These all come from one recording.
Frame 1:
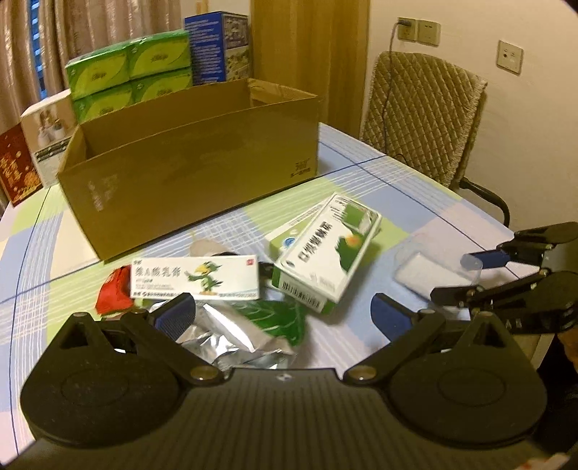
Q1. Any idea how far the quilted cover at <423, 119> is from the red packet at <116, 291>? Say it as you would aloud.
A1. Nine hundred twenty-four millimetres.

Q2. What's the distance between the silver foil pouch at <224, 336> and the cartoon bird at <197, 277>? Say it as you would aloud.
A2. Sixty-eight millimetres.

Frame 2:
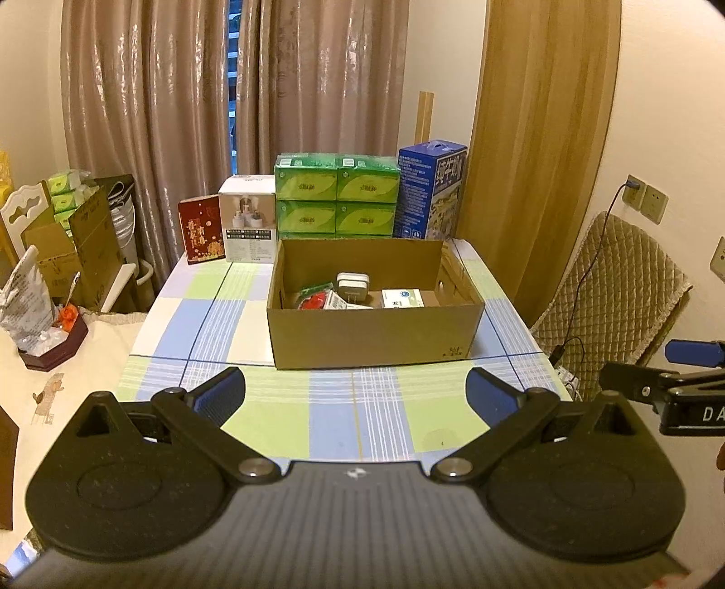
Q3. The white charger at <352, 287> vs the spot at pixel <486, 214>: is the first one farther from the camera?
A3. No.

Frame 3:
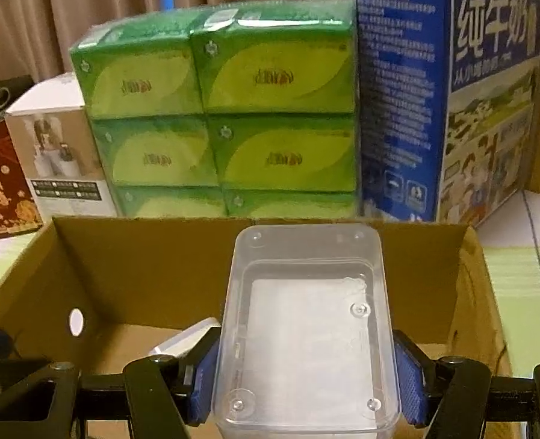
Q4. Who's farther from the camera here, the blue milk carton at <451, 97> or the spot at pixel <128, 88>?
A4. The spot at pixel <128, 88>.

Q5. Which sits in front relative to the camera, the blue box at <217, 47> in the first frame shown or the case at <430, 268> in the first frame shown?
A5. The case.

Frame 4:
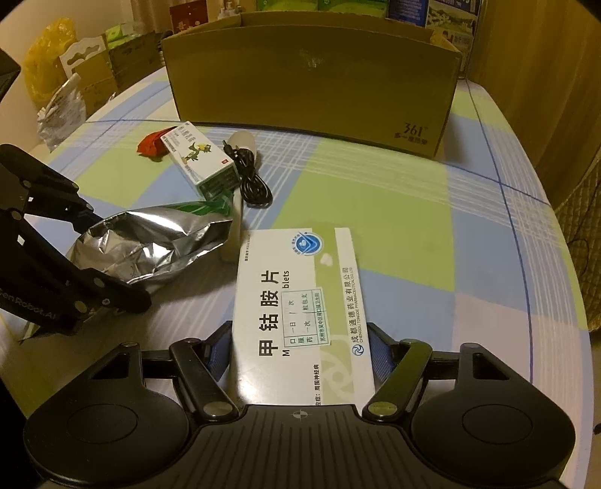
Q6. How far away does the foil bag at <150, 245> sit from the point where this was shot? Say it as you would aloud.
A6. One hundred fifty-three millimetres.

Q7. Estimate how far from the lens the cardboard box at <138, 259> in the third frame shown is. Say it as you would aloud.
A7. Three hundred sixty-six millimetres.

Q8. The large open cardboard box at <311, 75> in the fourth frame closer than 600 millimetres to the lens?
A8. Yes.

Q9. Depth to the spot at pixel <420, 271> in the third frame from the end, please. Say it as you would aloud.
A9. Seven hundred nineteen millimetres.

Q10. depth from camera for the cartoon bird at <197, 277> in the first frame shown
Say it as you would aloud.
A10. Two hundred thirty-four millimetres.

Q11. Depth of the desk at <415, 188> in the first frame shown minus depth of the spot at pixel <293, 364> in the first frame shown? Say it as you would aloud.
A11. Two hundred one millimetres.

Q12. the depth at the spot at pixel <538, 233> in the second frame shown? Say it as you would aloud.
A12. One thousand one millimetres.

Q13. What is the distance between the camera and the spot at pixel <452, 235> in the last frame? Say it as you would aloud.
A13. Two hundred eighteen millimetres.

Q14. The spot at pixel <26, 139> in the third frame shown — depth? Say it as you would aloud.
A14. Four hundred seventy-two millimetres.

